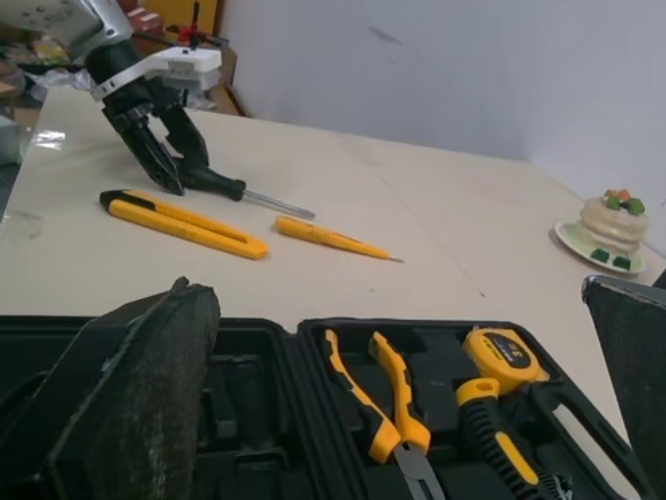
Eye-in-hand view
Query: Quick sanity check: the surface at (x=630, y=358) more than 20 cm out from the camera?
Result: no
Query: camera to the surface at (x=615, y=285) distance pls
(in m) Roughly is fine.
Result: Somewhere near 0.09 m.
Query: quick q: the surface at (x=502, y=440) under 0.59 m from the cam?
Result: yes
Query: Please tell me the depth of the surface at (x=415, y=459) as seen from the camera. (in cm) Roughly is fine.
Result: It's 27 cm away.
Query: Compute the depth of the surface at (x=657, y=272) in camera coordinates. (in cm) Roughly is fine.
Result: The surface at (x=657, y=272) sits about 65 cm away.
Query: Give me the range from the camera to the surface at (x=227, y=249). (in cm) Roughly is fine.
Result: 44 cm, roughly.
